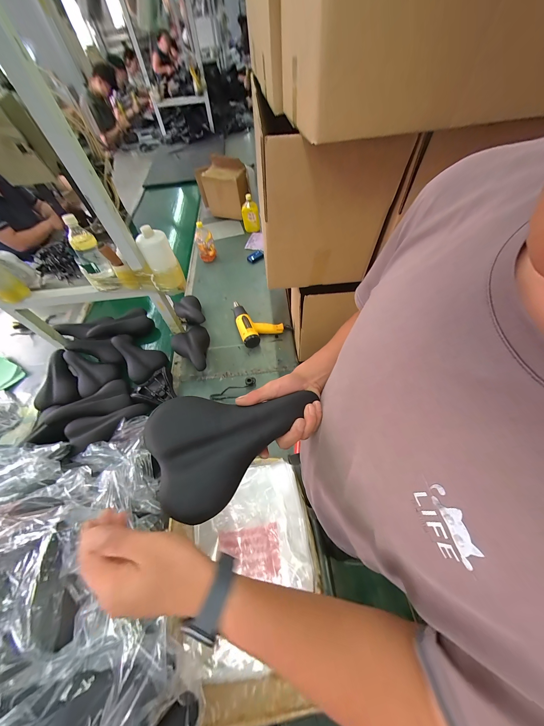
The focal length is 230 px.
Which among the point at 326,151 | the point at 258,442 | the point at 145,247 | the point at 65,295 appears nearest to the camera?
the point at 258,442

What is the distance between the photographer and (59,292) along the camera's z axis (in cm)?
88.1

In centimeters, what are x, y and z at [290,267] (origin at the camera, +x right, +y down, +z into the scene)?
(5.2, -26.2, 63.7)

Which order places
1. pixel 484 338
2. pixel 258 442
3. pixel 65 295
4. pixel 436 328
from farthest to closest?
pixel 65 295 → pixel 258 442 → pixel 436 328 → pixel 484 338

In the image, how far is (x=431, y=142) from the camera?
1.464 ft

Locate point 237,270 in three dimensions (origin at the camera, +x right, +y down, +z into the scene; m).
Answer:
(-0.199, -0.531, 1.335)

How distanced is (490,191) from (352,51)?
28.5cm

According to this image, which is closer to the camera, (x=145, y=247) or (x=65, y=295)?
(x=145, y=247)

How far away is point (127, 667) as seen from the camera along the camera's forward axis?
33.9cm

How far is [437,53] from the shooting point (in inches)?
12.25

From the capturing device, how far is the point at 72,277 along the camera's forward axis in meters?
1.473

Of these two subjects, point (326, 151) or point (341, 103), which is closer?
point (341, 103)

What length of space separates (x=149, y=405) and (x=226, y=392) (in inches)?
11.14

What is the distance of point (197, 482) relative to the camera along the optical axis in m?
0.293

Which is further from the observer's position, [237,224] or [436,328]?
[237,224]

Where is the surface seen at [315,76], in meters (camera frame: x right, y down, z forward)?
(0.058, -0.378, 0.307)

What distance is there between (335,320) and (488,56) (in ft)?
1.783

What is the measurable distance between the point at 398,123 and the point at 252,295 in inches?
36.92

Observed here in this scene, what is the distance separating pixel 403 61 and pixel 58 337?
138.8 centimetres

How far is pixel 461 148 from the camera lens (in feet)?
1.483

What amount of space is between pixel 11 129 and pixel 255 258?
4.468ft

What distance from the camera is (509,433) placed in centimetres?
13.4

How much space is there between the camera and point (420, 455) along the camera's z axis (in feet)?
0.595
